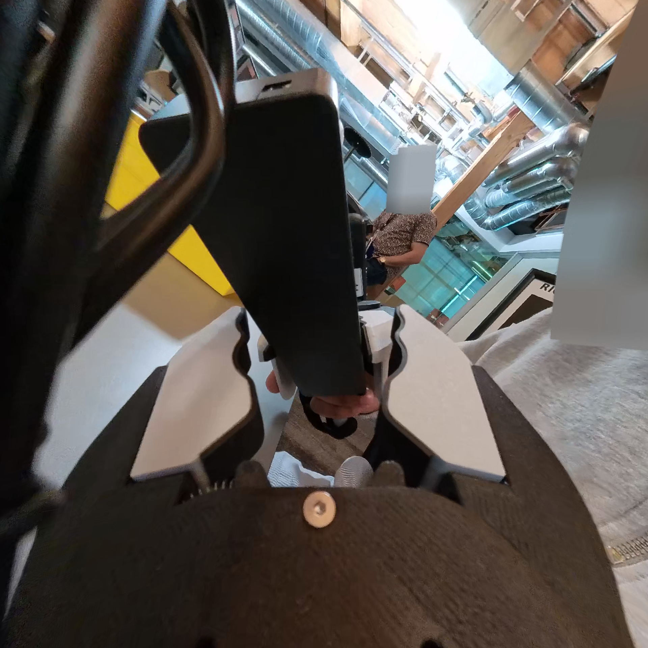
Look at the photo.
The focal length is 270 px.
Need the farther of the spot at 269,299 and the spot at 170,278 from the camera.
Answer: I'd go with the spot at 170,278.
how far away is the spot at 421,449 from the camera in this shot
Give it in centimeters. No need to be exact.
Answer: Approximately 6 cm.
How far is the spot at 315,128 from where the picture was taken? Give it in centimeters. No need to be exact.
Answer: Depth: 6 cm.
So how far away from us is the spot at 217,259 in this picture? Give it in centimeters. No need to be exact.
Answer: I'd say 9 cm.
